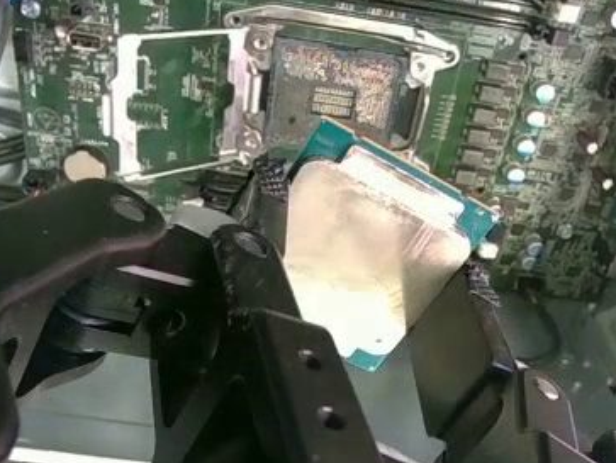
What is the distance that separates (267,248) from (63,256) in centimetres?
3.6

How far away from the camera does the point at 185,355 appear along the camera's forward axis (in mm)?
107

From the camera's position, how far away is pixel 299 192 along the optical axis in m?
0.139

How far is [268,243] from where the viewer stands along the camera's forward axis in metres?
0.116

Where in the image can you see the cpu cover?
(175, 43)

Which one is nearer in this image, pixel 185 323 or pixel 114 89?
pixel 185 323

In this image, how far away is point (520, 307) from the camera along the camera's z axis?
0.354 m

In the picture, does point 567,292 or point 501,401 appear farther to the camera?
point 567,292

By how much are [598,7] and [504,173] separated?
81 millimetres

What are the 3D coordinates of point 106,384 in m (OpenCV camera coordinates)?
(-0.079, 0.060, 0.262)

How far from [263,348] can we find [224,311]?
0.060 feet

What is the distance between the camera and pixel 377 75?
0.997 feet

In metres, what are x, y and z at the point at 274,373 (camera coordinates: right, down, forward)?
(-0.004, 0.017, 0.079)

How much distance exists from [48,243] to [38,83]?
0.828 ft

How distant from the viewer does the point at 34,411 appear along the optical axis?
242mm

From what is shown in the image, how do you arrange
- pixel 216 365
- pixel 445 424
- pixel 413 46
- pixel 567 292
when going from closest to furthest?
pixel 216 365, pixel 445 424, pixel 413 46, pixel 567 292

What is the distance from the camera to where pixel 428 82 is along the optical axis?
30.3 cm

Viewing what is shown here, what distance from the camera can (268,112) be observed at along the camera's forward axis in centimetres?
31.3
